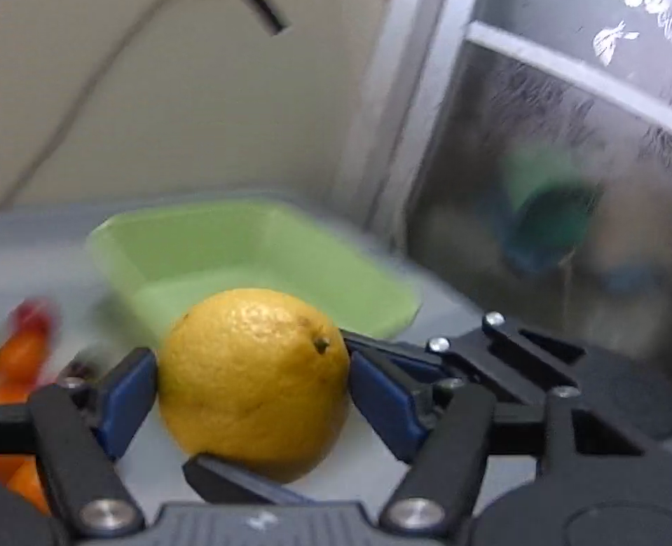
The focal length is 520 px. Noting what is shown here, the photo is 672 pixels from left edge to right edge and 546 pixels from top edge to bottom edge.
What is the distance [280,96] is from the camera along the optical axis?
54.7 cm

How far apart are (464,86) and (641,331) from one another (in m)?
0.343

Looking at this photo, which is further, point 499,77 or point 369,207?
point 369,207

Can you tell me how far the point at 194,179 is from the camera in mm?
532

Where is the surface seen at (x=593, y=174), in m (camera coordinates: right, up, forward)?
(0.273, 0.097, 0.494)

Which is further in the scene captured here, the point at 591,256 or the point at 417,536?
the point at 591,256

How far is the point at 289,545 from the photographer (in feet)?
0.186

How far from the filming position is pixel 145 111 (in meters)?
0.450

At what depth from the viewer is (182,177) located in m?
0.519

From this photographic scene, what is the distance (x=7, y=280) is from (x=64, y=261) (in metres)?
0.052

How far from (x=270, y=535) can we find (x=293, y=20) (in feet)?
1.747

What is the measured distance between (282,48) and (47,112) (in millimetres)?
252

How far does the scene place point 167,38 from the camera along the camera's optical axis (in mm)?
421

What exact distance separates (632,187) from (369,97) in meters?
0.330

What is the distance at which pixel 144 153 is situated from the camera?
18.65 inches

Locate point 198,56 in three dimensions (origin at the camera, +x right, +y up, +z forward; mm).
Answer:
(-127, 205, 453)

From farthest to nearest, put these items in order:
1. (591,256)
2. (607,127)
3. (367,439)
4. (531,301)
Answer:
(531,301)
(591,256)
(607,127)
(367,439)

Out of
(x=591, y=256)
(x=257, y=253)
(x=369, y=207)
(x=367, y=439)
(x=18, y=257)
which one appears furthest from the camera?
(x=369, y=207)

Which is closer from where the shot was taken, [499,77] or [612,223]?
[612,223]

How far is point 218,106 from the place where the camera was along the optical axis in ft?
1.642

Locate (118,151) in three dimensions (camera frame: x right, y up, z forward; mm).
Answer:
(-204, 114, 454)

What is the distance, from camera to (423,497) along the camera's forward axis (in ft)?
0.219

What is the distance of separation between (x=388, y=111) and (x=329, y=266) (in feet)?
1.000
